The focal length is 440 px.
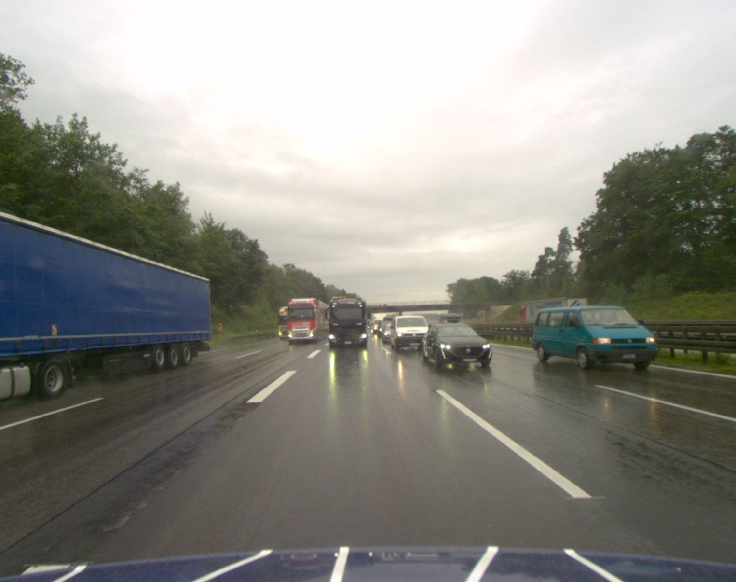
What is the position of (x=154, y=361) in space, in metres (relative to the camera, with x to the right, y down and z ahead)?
(-7.49, 2.49, 14.75)

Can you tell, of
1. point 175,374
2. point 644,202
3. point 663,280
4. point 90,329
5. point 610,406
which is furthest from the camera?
point 644,202

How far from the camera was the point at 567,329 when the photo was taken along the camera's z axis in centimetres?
1383

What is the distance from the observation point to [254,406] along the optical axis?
885 centimetres

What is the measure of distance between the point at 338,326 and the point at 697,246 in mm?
61353

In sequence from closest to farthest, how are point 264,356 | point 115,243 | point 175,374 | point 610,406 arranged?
point 610,406
point 175,374
point 264,356
point 115,243

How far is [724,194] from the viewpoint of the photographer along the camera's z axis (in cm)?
6186

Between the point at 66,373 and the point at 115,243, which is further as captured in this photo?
the point at 115,243

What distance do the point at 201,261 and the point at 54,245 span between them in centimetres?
4104

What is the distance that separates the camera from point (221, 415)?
803 centimetres

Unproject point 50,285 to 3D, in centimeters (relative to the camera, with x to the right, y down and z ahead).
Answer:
(-727, -10, 968)

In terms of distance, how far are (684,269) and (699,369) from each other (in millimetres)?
61982

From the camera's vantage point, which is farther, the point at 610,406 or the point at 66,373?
the point at 610,406

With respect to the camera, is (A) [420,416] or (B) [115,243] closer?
(A) [420,416]

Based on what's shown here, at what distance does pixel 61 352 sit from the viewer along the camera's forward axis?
987cm

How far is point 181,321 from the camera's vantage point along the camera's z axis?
1712cm

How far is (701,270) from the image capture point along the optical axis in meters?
62.2

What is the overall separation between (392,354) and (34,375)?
50.7 feet

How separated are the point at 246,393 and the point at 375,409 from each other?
3.91 metres

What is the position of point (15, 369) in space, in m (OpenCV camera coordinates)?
(-7.77, 1.74, 9.10)

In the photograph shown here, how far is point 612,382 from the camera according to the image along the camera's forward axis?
1264 cm

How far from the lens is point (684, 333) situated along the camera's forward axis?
46.7 feet

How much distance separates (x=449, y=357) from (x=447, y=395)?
184 inches
